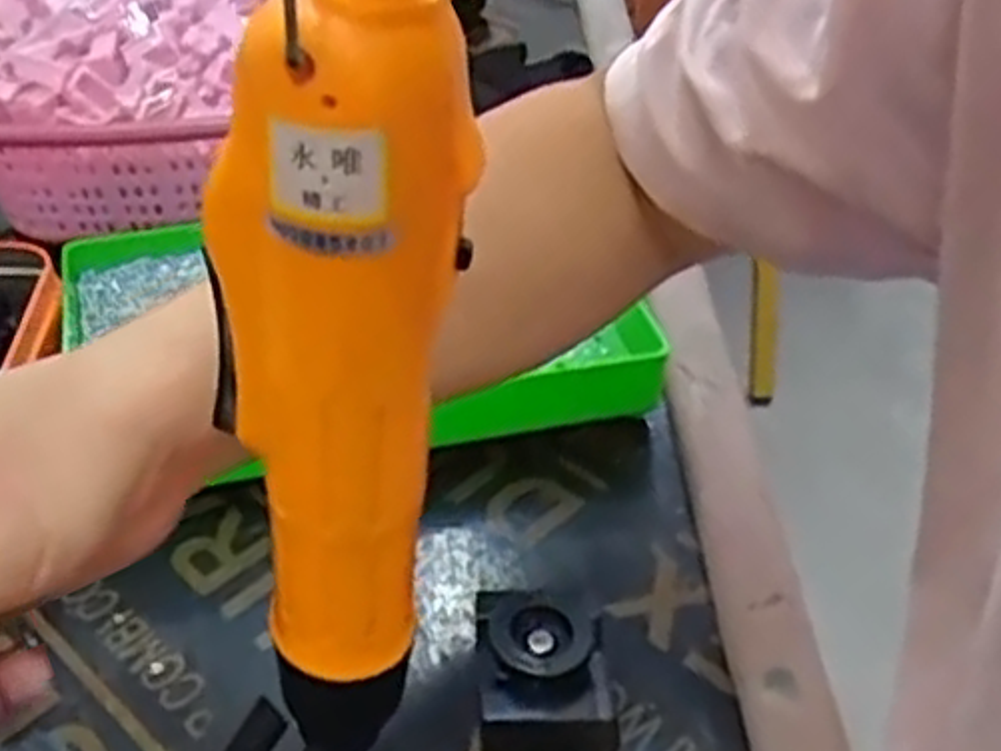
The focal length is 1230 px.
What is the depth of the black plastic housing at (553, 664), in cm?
39.2
